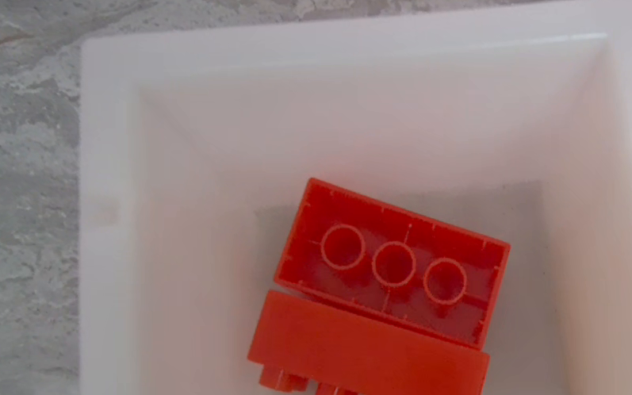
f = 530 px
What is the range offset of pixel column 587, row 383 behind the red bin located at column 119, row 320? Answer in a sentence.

Seen from the camera, pixel column 587, row 383 lies further off than the red bin located at column 119, row 320 by about 1.4 inches.

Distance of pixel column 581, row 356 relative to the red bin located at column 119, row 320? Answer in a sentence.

Between the red bin located at column 119, row 320 and pixel column 581, row 356, the distance is 5.0 inches.

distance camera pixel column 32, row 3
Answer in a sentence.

Seen from the camera, pixel column 32, row 3 lies at a depth of 9.6 inches.

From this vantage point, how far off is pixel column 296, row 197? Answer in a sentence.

Relative to the camera, pixel column 296, row 197 sits at a depth of 7.3 inches.

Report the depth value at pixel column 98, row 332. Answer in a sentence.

The image puts pixel column 98, row 332 at a depth of 4.4 inches.

